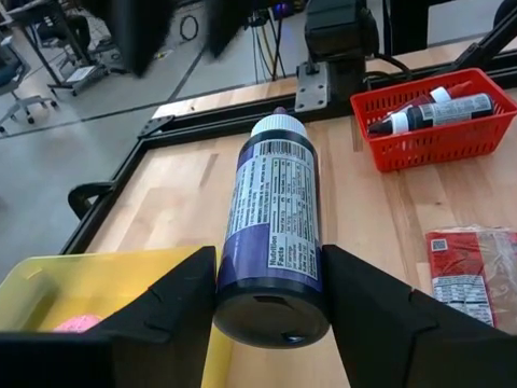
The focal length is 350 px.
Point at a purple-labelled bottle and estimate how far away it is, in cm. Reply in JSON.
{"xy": [270, 316], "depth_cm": 9.4}
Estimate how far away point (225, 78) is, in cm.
332.4
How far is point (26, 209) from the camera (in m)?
2.56
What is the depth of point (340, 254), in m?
0.10
